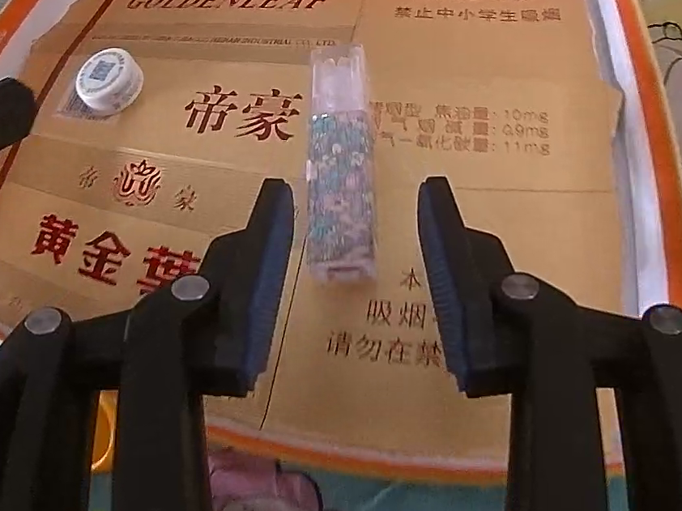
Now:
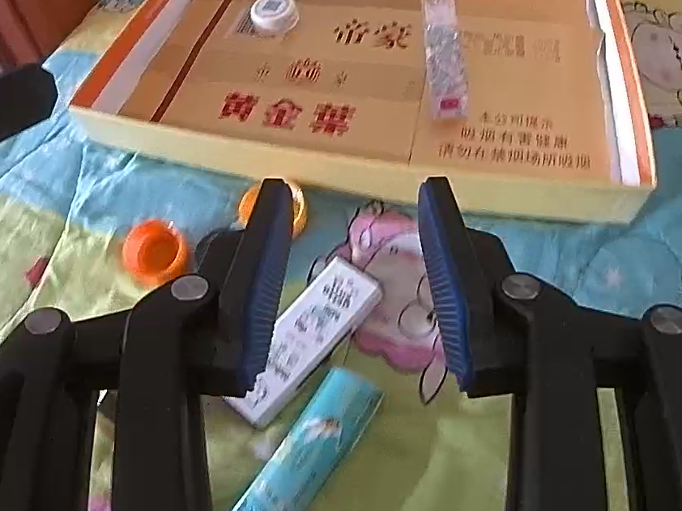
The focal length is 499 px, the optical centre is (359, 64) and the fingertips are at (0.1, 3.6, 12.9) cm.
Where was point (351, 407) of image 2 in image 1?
out of view
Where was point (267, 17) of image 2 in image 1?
[94, 91]
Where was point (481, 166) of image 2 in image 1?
[396, 378]
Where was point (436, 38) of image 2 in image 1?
[324, 139]
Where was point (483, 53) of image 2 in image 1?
[416, 147]
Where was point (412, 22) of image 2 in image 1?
[301, 90]
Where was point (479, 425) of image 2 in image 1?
out of view
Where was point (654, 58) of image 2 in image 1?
out of view
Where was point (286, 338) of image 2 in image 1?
out of view
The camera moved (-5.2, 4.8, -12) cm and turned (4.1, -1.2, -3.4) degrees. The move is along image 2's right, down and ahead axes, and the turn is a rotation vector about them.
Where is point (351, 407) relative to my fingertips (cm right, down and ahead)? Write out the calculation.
Match in image 1: out of view, so can't triangulate
Depth ≈ 14.9 cm
Right of the camera ≈ -0.3 cm
Down from the camera ≈ 12.4 cm
Offset = (right, down, depth) - fingertips = (-0.3, 12.4, 14.9) - (0.1, 3.6, 12.9) = (-0.4, 8.8, 2.0) cm
Is that point where the fingertips would close? no
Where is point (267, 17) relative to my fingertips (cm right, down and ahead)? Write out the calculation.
Match in image 1: (94, 91)
Lens distortion: too large to triangulate
Depth ≈ 30.9 cm
Right of the camera = (x - centre x) · depth / focal length = (267 - 359) · 30.9 / 499 = -5.7 cm
Down from the camera = (y - centre y) · depth / focal length = (17 - 64) · 30.9 / 499 = -2.9 cm
Offset = (right, down, depth) - fingertips = (-5.7, -2.9, 30.9) - (0.1, 3.6, 12.9) = (-5.8, -6.5, 18.0) cm
Is that point where the fingertips would close? no
